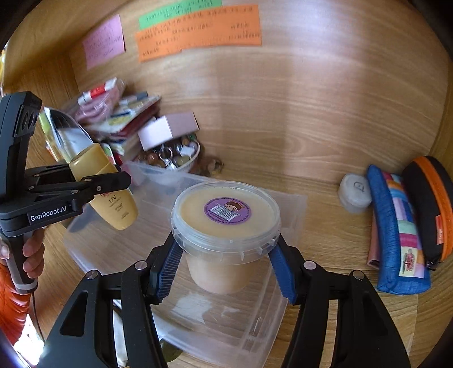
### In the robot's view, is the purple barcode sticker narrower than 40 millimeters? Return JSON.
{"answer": true}

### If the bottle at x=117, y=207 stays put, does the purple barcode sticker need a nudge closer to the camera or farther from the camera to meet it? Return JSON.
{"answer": "farther"}

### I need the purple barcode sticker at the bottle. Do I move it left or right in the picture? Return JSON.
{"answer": "left"}

